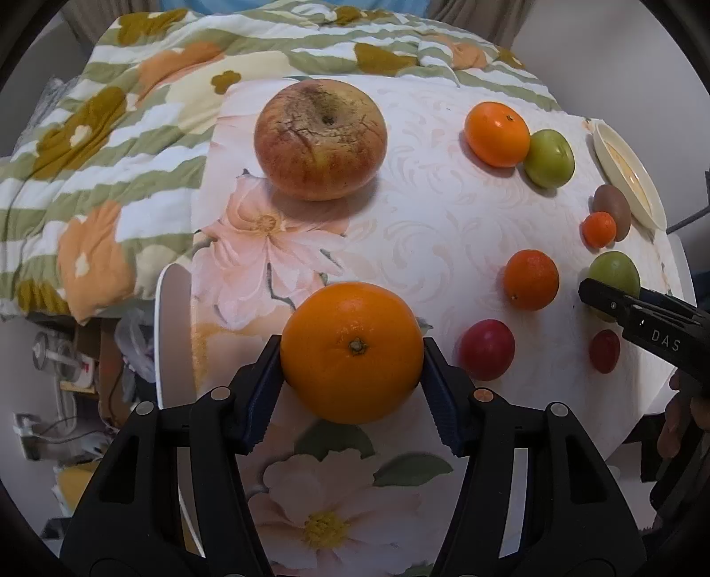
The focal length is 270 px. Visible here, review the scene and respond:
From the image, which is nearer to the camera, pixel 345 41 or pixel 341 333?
pixel 341 333

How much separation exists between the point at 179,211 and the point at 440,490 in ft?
1.445

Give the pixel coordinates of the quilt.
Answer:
[89,155]

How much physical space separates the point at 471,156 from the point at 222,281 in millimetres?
203

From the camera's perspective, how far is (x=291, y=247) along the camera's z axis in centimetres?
14.9

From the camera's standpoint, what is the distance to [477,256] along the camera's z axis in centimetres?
16.2

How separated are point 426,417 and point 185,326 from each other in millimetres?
131

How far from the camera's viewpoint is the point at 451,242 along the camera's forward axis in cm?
16.3

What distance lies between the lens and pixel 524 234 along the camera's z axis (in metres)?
0.175

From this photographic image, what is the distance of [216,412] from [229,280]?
8.7 cm

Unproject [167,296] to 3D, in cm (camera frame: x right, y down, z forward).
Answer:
(-8.0, 1.1, 9.7)

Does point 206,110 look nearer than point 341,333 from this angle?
No

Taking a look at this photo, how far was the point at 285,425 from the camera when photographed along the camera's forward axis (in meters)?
0.117

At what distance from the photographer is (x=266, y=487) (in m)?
0.102

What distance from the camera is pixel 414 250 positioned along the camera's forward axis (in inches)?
6.22

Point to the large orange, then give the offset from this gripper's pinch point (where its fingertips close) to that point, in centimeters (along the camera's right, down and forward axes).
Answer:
(352, 352), offset (0.0, -0.9, -4.5)

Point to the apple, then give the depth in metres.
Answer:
[320, 138], 0.113 metres

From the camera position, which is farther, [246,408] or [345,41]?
[345,41]

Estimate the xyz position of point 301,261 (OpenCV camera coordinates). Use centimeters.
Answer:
(-2.8, -0.6, 14.7)

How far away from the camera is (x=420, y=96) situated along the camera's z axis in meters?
0.219
